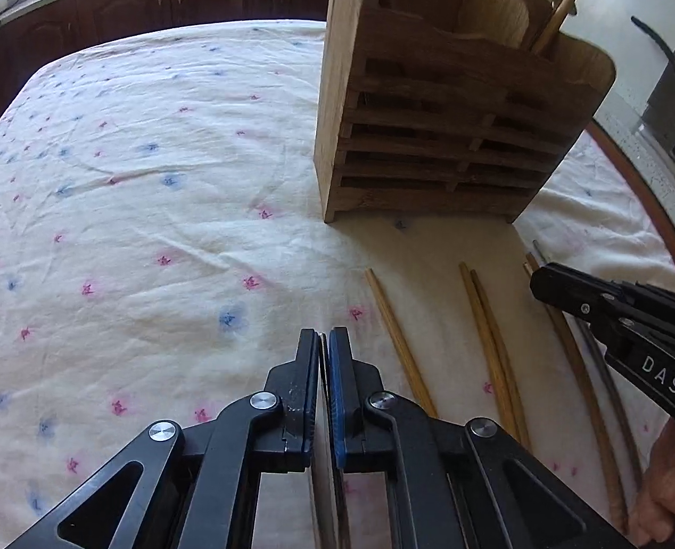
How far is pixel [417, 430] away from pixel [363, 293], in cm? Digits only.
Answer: 9.8
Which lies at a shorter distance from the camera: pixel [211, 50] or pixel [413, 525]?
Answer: pixel [413, 525]
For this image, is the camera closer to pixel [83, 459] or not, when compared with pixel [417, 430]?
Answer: no
